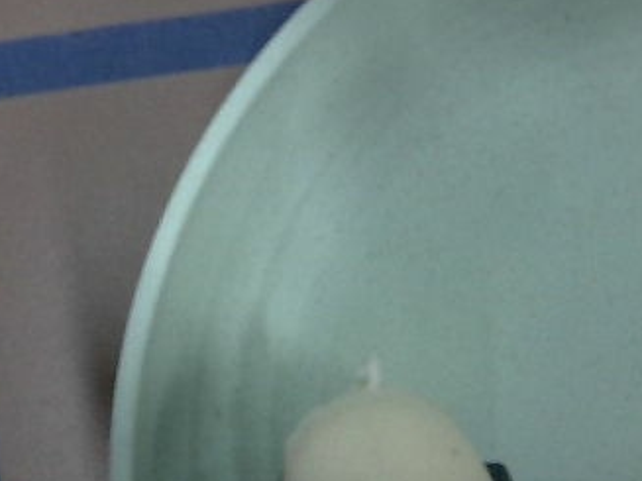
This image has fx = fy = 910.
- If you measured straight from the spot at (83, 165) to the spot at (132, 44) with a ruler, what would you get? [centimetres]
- 2.3 centimetres
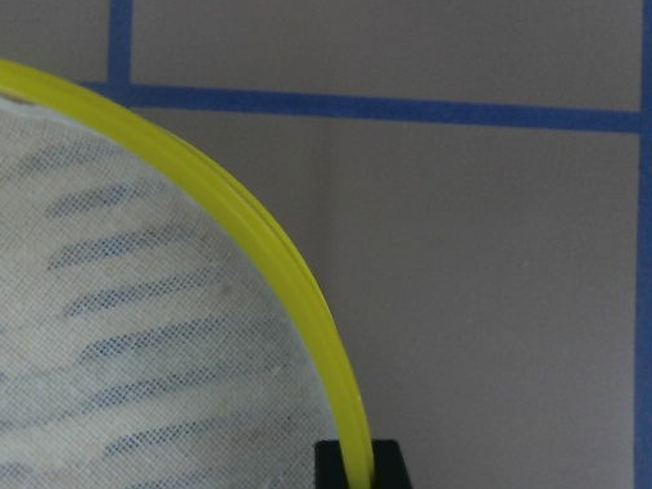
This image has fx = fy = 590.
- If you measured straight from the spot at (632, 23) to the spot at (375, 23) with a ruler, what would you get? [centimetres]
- 11.4 centimetres
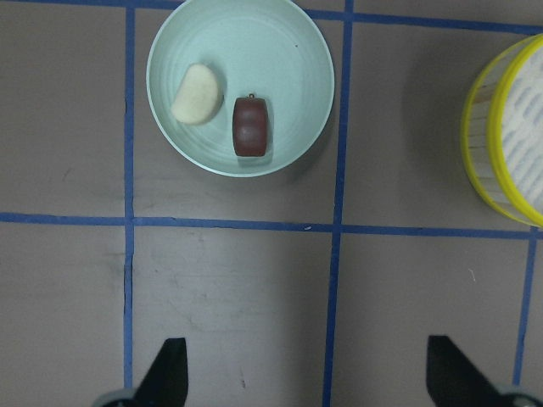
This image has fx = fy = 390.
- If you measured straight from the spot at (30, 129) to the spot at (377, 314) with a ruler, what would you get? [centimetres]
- 45.5 centimetres
